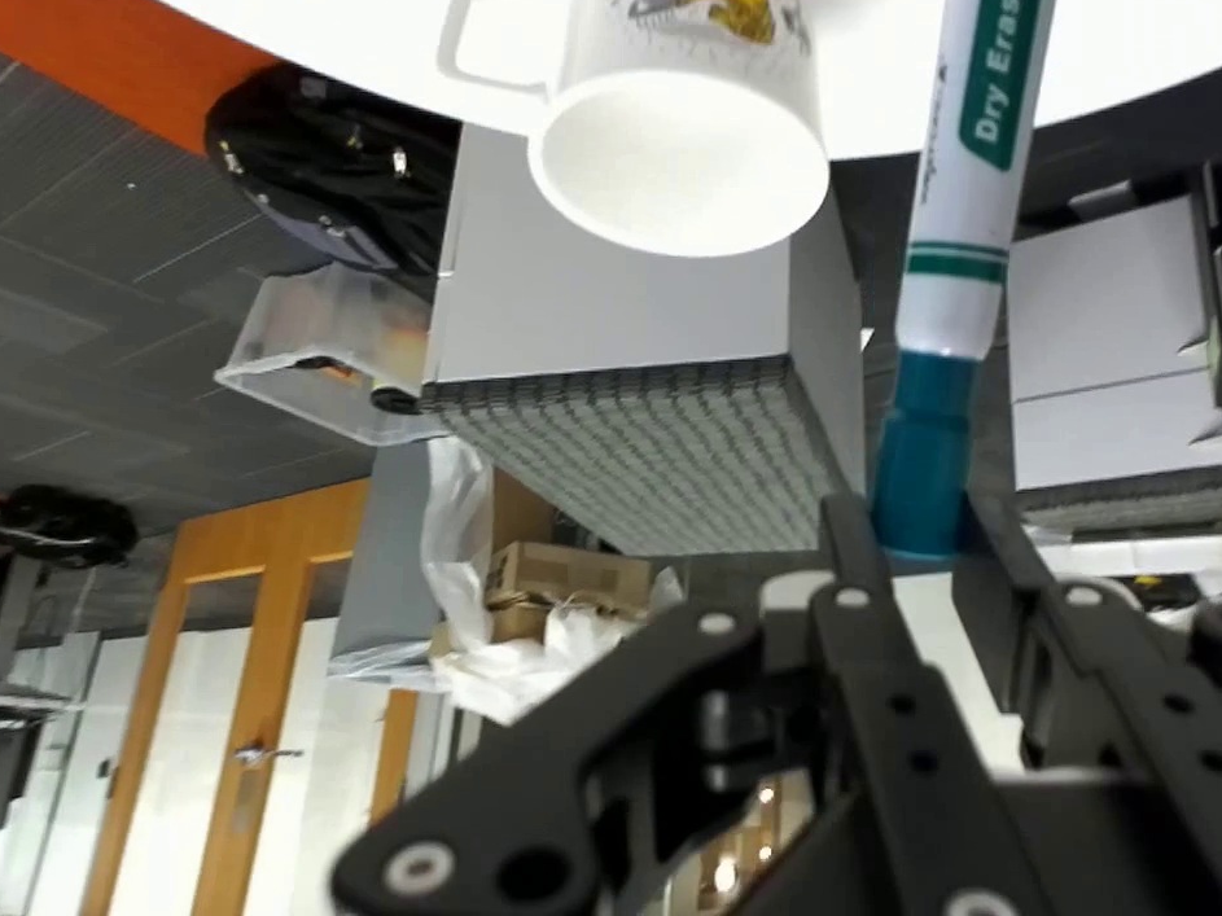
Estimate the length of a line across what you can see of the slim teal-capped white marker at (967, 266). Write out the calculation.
True size ≈ 1.6 cm
Edge pixels: (907, 257), (1005, 273)
Apparent size = sqrt((1005 - 907)^2 + (273 - 257)^2) = 99 px
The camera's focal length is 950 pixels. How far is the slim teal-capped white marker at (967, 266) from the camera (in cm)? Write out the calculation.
Distance = focal length * true size / apparent size = 950 * 1.6 / 99 = 15.4 cm
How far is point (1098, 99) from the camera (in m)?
0.40
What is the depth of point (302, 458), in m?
3.41
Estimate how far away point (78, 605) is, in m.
5.02
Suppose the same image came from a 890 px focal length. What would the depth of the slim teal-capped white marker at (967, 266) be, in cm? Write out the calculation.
Distance = focal length * true size / apparent size = 890 * 1.6 / 99 = 14.4 cm
